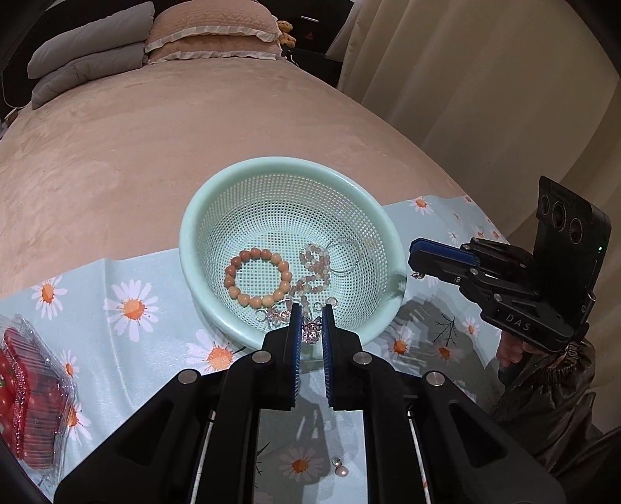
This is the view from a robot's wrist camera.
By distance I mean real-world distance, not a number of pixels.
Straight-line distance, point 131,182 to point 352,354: 13.7 inches.
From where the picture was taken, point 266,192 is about 10.6 inches away.
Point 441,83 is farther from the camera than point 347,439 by 25.9 inches.
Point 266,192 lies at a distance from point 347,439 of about 11.1 inches.
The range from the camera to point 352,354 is 3.3 inches.
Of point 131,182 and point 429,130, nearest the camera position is point 131,182.
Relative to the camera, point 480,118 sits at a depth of 29.7 inches.
